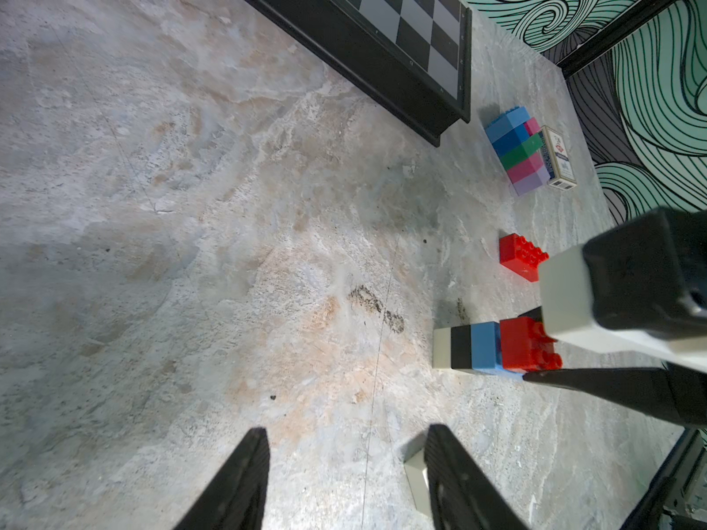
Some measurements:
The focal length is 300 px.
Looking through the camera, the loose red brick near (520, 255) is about 34 centimetres away.
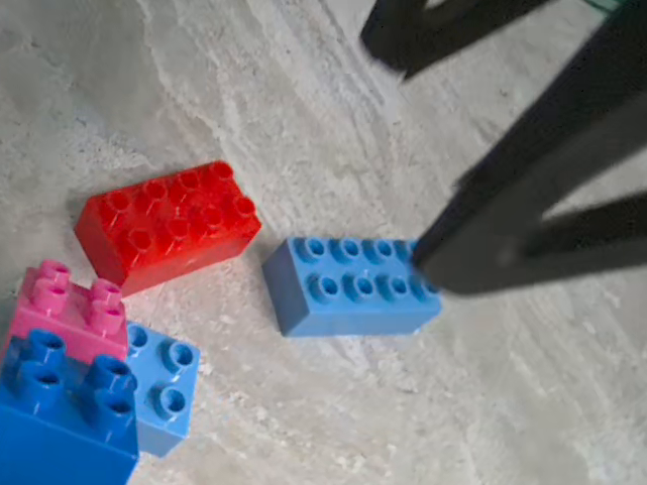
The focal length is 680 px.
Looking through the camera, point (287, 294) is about 27 centimetres away.
